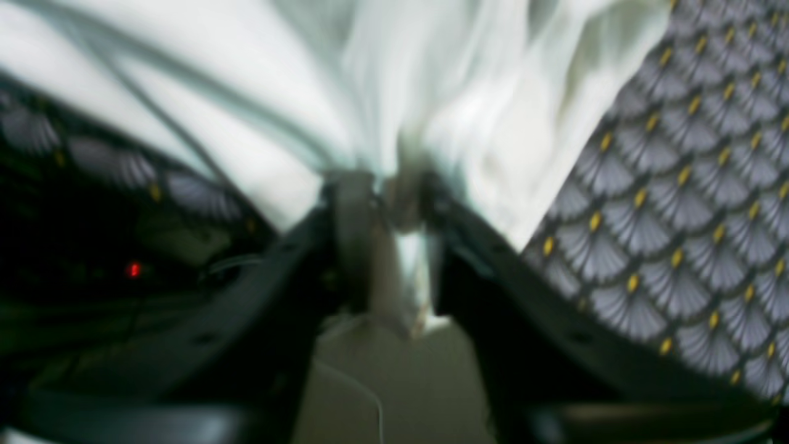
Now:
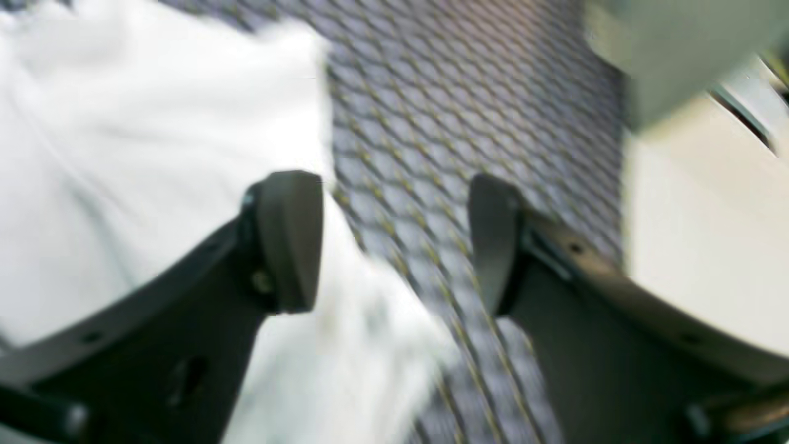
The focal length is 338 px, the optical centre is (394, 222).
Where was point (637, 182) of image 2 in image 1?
out of view
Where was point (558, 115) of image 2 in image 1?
out of view
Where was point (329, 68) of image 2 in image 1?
out of view
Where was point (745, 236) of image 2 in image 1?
out of view
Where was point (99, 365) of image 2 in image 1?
on the gripper
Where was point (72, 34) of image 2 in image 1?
out of view
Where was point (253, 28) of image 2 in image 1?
out of view
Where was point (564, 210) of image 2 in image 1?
out of view
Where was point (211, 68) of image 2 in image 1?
out of view
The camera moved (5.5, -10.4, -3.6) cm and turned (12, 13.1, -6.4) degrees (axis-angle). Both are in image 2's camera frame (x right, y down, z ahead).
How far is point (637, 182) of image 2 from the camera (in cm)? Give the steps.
Match in image 1: out of view, so can't triangulate
Depth by eye: about 37.1 cm
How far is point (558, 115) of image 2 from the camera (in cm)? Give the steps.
Match in image 1: out of view, so can't triangulate
Depth by eye: about 36.3 cm
